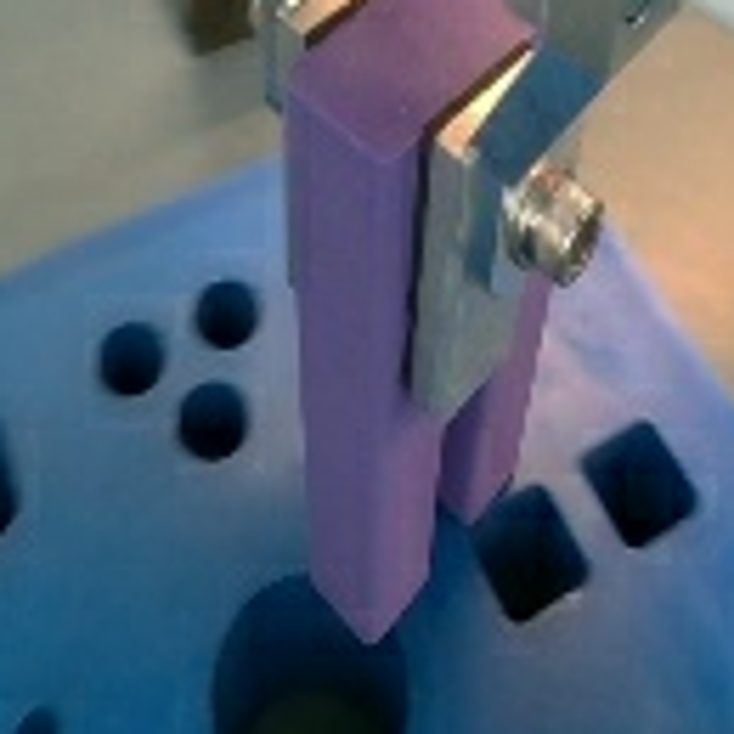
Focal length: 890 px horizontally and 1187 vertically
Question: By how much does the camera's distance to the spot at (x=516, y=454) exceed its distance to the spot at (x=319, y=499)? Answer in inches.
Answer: Approximately 1.3 inches

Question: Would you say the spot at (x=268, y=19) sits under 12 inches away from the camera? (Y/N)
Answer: Y

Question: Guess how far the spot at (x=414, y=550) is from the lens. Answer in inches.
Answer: Approximately 7.0 inches

